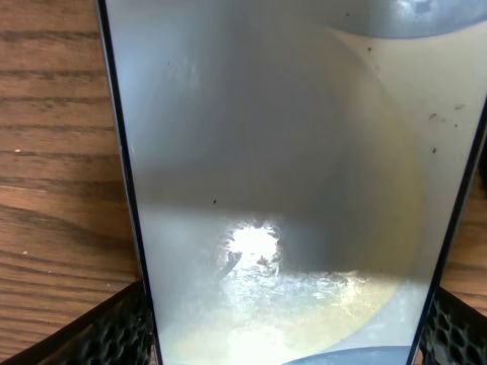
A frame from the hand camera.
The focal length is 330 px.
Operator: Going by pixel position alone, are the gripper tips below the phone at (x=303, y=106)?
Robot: Yes.
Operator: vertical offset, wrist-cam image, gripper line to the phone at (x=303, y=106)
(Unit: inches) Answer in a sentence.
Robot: That's 2.3 inches up, gripper frame.
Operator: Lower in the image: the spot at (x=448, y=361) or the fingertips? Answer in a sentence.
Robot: The spot at (x=448, y=361) is lower in the image.
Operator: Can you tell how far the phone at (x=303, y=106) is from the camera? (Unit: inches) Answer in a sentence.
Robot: It's 2.5 inches away.
